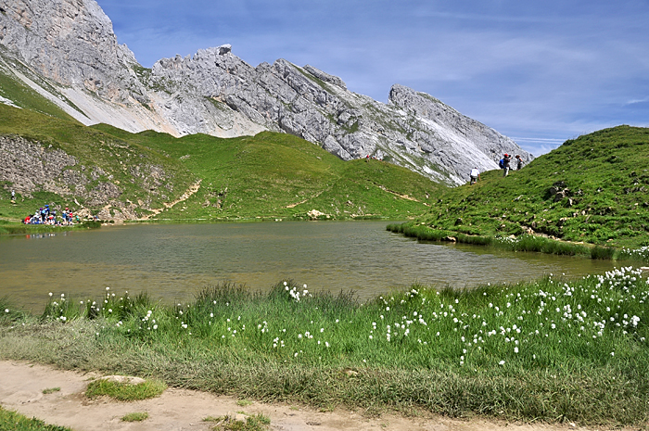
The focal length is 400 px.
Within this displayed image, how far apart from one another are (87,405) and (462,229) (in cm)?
3639

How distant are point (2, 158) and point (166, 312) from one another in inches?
3264

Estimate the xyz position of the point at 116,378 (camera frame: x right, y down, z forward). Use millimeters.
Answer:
(-4107, 3220, 7809)

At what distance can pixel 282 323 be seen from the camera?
33.5 ft

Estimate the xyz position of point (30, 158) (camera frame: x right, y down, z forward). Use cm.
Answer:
(-5644, -1102, 7588)

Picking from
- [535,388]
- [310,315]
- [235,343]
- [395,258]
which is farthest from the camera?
[395,258]

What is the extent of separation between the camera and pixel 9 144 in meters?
75.8

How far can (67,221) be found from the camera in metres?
60.9

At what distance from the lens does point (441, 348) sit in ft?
27.9

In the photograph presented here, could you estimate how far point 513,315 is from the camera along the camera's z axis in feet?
33.7

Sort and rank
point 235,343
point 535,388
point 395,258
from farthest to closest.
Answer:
1. point 395,258
2. point 235,343
3. point 535,388

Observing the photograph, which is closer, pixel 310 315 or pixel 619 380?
pixel 619 380

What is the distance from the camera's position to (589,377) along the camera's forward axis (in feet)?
22.8

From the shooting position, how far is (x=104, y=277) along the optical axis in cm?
2075

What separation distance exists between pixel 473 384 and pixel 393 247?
27.0m

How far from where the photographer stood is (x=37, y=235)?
46.0m

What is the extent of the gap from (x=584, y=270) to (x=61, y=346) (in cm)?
2307

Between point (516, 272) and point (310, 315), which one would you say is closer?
point (310, 315)

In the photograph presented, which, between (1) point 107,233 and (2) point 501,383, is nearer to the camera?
(2) point 501,383

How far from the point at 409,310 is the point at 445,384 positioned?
4.42 metres

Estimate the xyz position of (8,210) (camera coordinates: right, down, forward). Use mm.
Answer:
(-48734, -716, 61094)

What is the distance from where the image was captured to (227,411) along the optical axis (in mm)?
6777

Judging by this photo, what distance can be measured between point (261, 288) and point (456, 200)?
3671 centimetres
